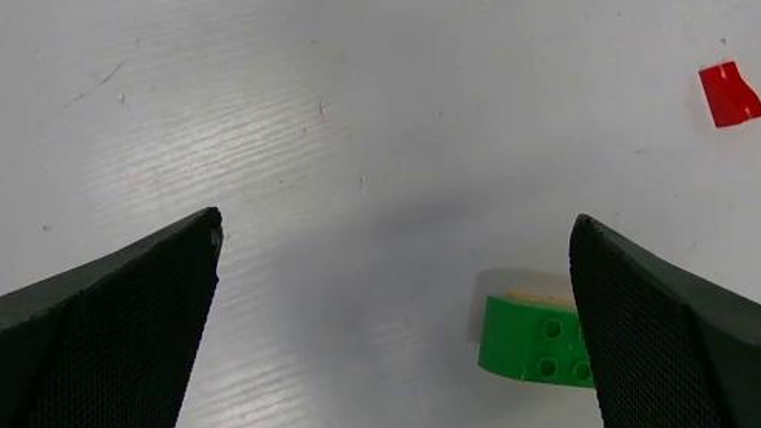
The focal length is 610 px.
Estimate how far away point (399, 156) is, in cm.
29.1
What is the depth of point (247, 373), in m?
0.28
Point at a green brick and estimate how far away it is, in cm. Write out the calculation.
Location: (533, 342)
Edges: (534, 382), (546, 303)
Span in the image = sqrt((546 - 534)^2 + (382 - 303)^2) = 80 px
True span: about 3.4 cm
Distance from the camera = focal length * true span / span in the image = 610 * 3.4 / 80 = 25.9 cm
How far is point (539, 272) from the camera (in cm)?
29.8
